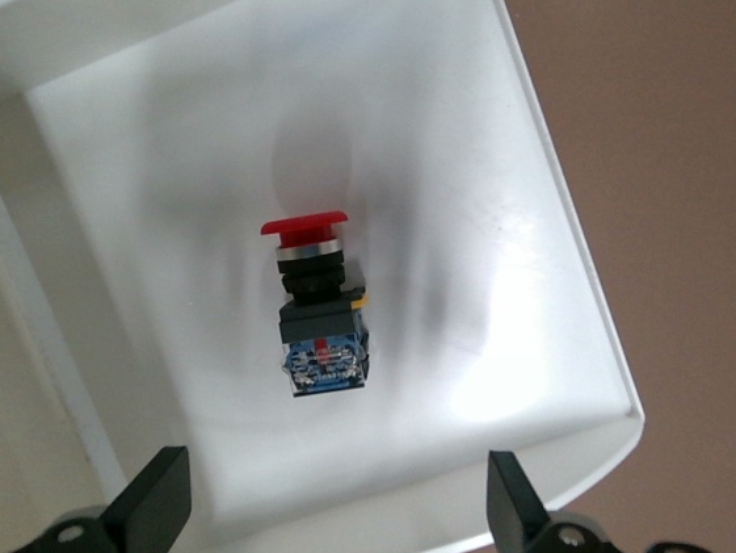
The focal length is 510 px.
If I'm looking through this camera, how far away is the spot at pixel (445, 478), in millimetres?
241 millimetres from the camera.
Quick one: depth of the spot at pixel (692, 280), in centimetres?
Approximately 36.3 centimetres.
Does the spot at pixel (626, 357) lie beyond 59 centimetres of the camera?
No.
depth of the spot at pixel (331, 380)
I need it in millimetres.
Estimated at 222 millimetres.
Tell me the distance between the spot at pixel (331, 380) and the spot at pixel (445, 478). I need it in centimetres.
My estimate is 7.6 centimetres.
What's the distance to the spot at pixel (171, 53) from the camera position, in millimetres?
243 millimetres.
